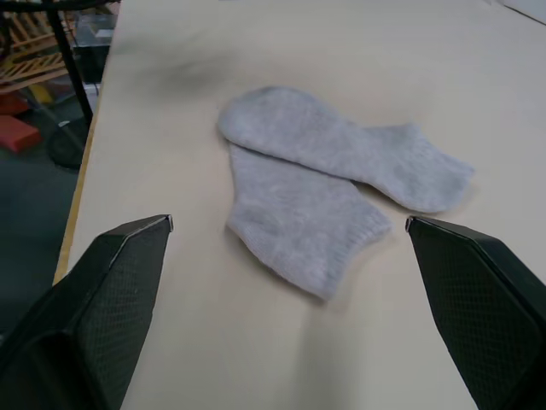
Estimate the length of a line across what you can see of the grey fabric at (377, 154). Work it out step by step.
True size: about 18.8 cm
Edges: (233, 100), (465, 187)
Apparent size = sqrt((465 - 233)^2 + (187 - 100)^2) = 248 px
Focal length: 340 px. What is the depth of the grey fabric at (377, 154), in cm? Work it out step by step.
Depth = focal length * true size / apparent size = 340 * 18.8 / 248 = 25.8 cm
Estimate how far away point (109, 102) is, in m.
0.288
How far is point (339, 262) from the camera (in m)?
0.171
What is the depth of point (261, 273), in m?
0.166
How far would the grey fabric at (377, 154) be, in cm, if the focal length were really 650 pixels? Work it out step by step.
Depth = focal length * true size / apparent size = 650 * 18.8 / 248 = 49.3 cm
